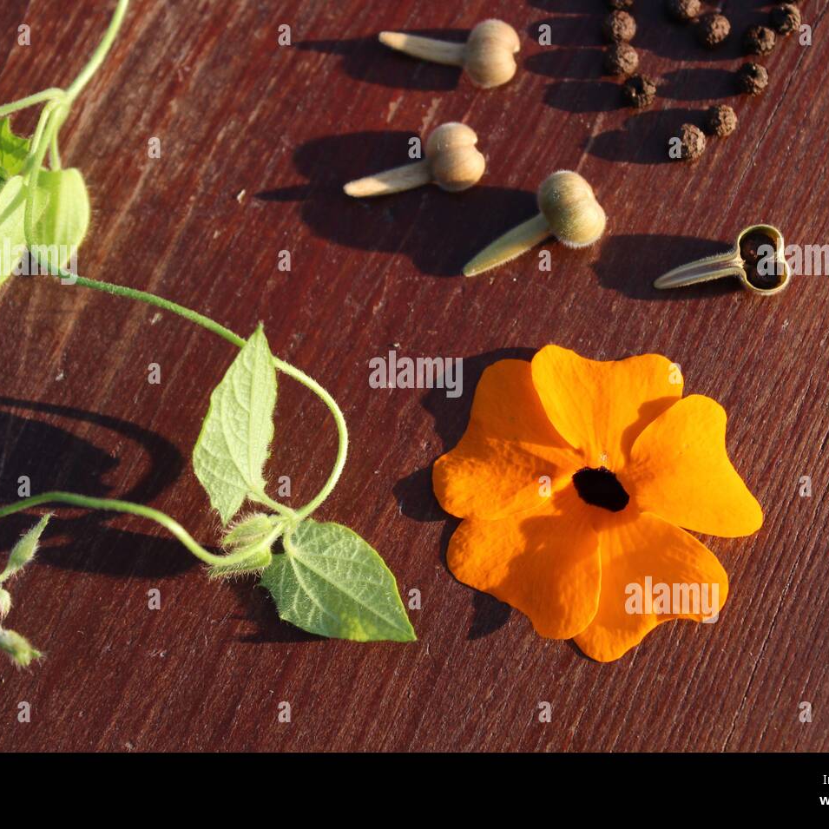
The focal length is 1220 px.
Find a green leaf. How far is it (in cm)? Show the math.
Position in the image: (238, 429)
Opposite edges: (220, 515), (260, 325)
Apparent size = sqrt((260 - 220)^2 + (515 - 325)^2) = 194 px
Real size ≈ 2.2 cm
Depth = focal length * real size / apparent size = 1220 * 2.2 / 194 = 13.8 cm
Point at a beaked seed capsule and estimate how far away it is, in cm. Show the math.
Position in the image: (434, 166)
Opposite edges: (348, 194), (477, 148)
Apparent size = sqrt((477 - 348)^2 + (194 - 148)^2) = 137 px
Real size ≈ 1.7 cm
Depth = focal length * real size / apparent size = 1220 * 1.7 / 137 = 15.1 cm
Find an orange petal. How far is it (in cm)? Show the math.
Position in the image: (503, 450)
Opposite edges: (479, 515), (529, 365)
Apparent size = sqrt((529 - 479)^2 + (515 - 365)^2) = 158 px
Real size ≈ 1.9 cm
Depth = focal length * real size / apparent size = 1220 * 1.9 / 158 = 14.7 cm
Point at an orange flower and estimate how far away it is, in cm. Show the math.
Position in the image: (593, 496)
Opposite edges: (473, 404), (724, 596)
Apparent size = sqrt((724 - 473)^2 + (596 - 404)^2) = 316 px
Real size ≈ 3.8 cm
Depth = focal length * real size / apparent size = 1220 * 3.8 / 316 = 14.7 cm
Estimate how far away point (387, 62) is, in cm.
15.7
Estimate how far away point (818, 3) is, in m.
0.157
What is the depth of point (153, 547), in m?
0.150
